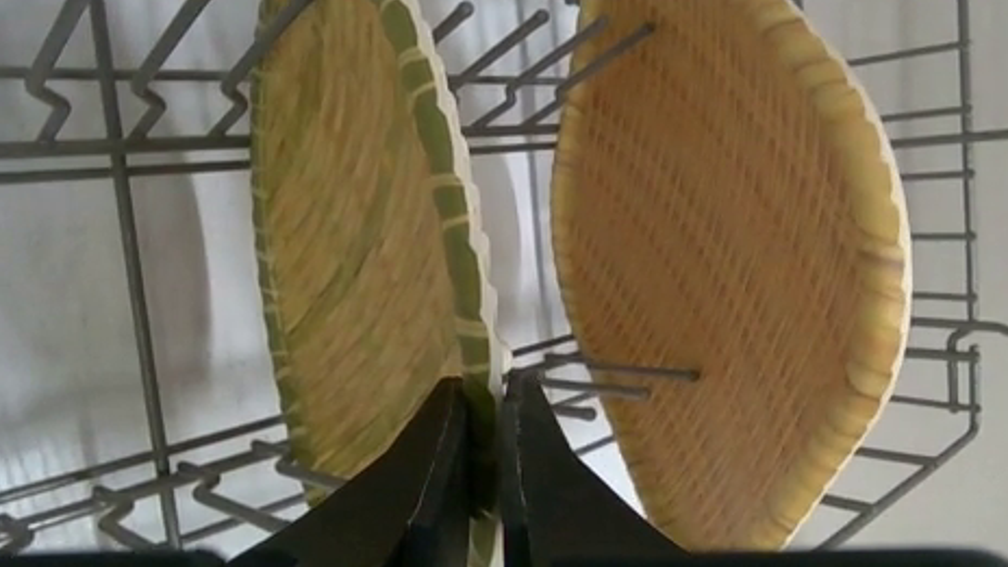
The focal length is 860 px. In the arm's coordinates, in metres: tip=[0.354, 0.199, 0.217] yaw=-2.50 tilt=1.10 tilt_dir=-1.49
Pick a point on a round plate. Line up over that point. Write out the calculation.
Round plate: pixel (366, 257)
Going straight down, the gripper lands at: (87, 344)
Offset right in the image ≈ 0.013 m
Offset up in the image ≈ 0.025 m
Image right, in the arm's axes = (cos(yaw), sin(yaw)) = (cos(-2.50), sin(-2.50)) = (-0.801, -0.598)
Image up, in the arm's axes = (-sin(yaw), cos(yaw)) = (0.598, -0.801)
Move = offset right × image right + offset up × image up = 0.013 × (-0.801, -0.598) + 0.025 × (0.598, -0.801) = (0.005, -0.028) m
New position = tip + move = (0.354, 0.199) + (0.005, -0.028) = (0.359, 0.171) m
Distance to move = √(0.005² + (-0.028)²) = 0.028 m
Already lined up (within 0.02 m)? 0.028 ≥ 0.02, so no
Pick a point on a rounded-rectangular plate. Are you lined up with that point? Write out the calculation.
Rounded-rectangular plate: pixel (735, 237)
Going straight down, the gripper lands at: (87, 344)
Offset right in the image ≈ 0.123 m
Offset up in the image ≈ 0.031 m
Image right, in the arm's axes = (cos(yaw), sin(yaw)) = (cos(-2.50), sin(-2.50)) = (-0.801, -0.598)
Image up, in the arm's axes = (-sin(yaw), cos(yaw)) = (0.598, -0.801)
Move = offset right × image right + offset up × image up = 0.123 × (-0.801, -0.598) + 0.031 × (0.598, -0.801) = (-0.080, -0.098) m
New position = tip + move = (0.354, 0.199) + (-0.080, -0.098) = (0.274, 0.101) m
Distance to move = √((-0.080)² + (-0.098)²) = 0.127 m
Lined up (within 0.02 m)? 0.127 ≥ 0.02, so no
